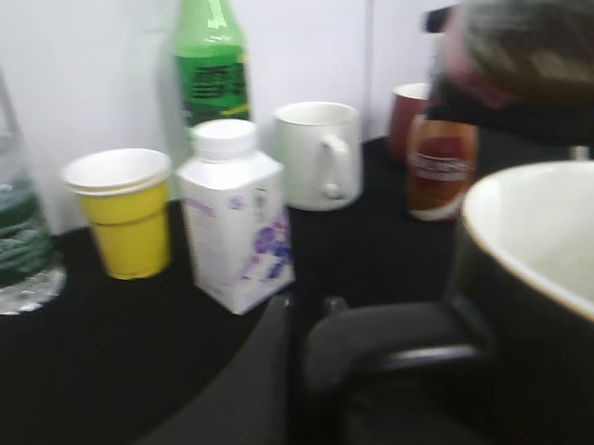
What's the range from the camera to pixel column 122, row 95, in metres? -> 0.409 metres, roughly.
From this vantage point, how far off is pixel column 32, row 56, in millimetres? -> Estimated at 357 millimetres.
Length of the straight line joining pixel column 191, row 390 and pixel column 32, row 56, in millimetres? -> roughly 284 millimetres
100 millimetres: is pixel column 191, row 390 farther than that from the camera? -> yes
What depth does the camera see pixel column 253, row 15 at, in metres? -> About 0.465 metres.
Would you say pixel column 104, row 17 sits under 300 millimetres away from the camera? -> no
